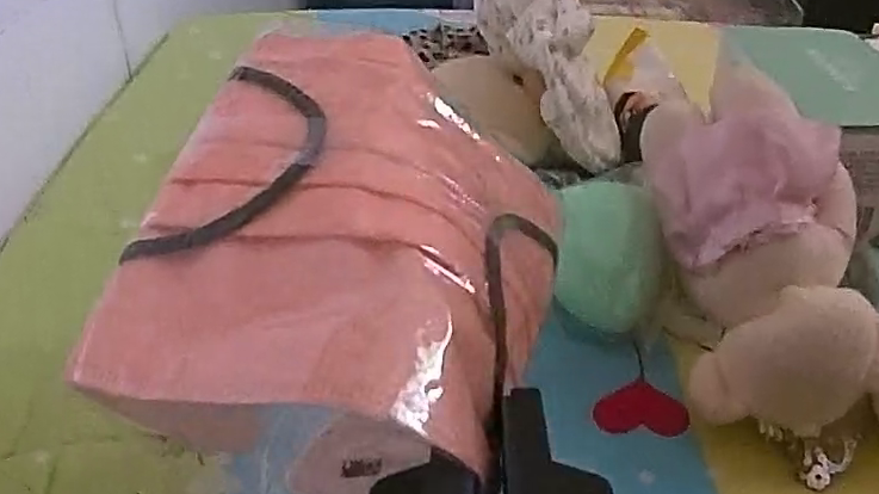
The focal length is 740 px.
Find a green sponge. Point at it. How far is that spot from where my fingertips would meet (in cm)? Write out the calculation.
Where the fingertips would meet: at (493, 412), depth ~ 13.1 cm
Green sponge: at (610, 269), depth ~ 20.6 cm
Ahead = object depth - fingertip depth = 20.6 - 13.1 = 7.5 cm
Right of the fingertips ~ 3.3 cm
Down from the fingertips ~ -2.1 cm
Total distance = sqrt(ahead**2 + right**2 + down**2) = sqrt(7.5**2 + 3.3**2 + (-2.1)**2) = 8.5 cm
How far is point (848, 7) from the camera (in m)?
1.847
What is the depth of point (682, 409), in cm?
20.2
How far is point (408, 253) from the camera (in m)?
0.112
